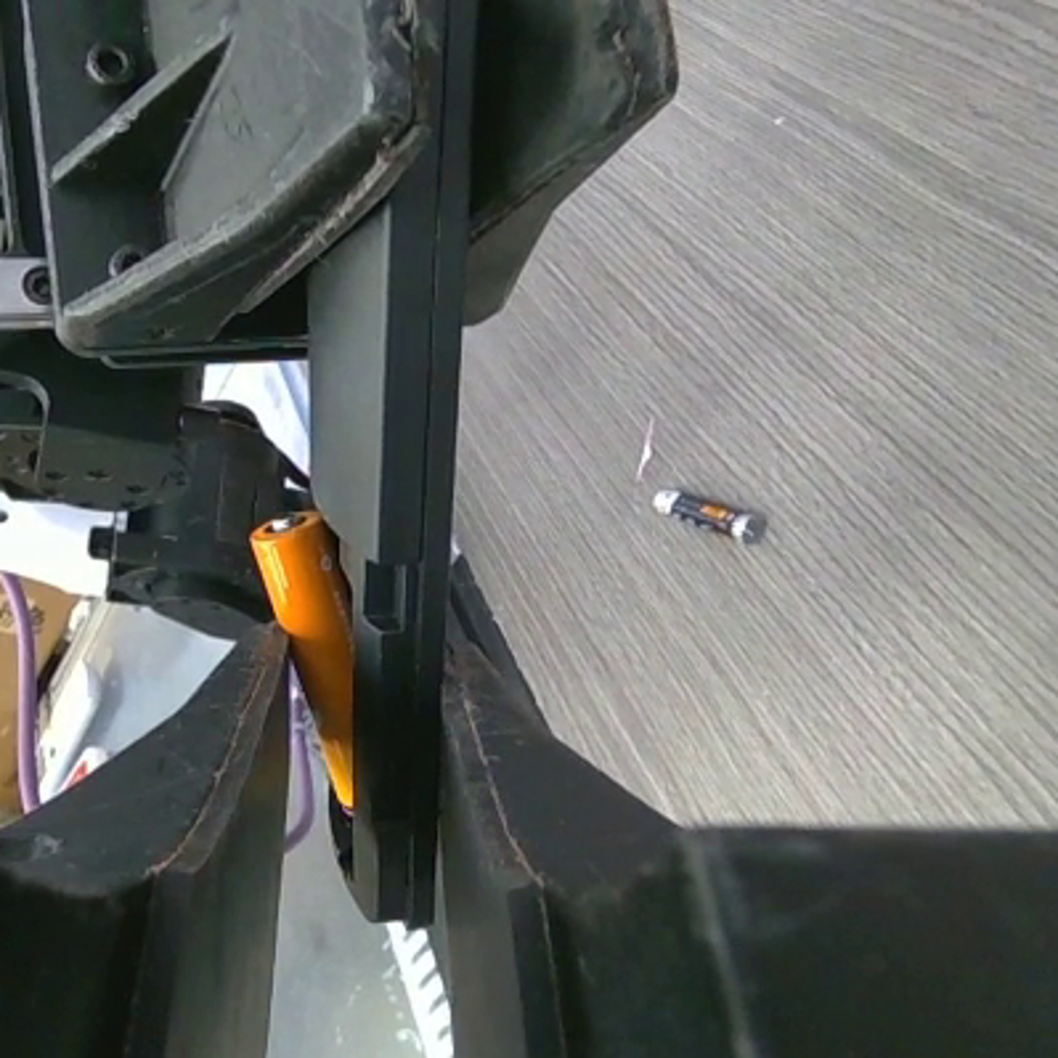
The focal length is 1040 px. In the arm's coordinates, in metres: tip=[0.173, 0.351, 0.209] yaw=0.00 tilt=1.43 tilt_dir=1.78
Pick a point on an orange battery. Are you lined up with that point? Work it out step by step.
Orange battery: pixel (293, 547)
Going straight down, the gripper lands at: (1043, 800)
Error right in the image ≈ 0.016 m (as if seen from straight overhead; perspective puts the point's pixel left of the landing spot)
Error up in the image ≈ 0.005 m
Image right, in the arm's axes = (cos(yaw), sin(yaw)) = (cos(0.00), sin(0.00)) = (1.000, 0.000)
Image up, in the arm's axes = (-sin(yaw), cos(yaw)) = (0.000, 1.000)
Move = error right × image right + error up × image up = 0.016 × (1.000, 0.000) + 0.005 × (0.000, 1.000) = (0.016, 0.005) m
Target = tip + move = (0.173, 0.351) + (0.016, 0.005) = (0.189, 0.356) m
Length of the move = √(0.016² + 0.005²) = 0.017 m
Lined up (within 0.02 m)? 0.017 < 0.02, so yes
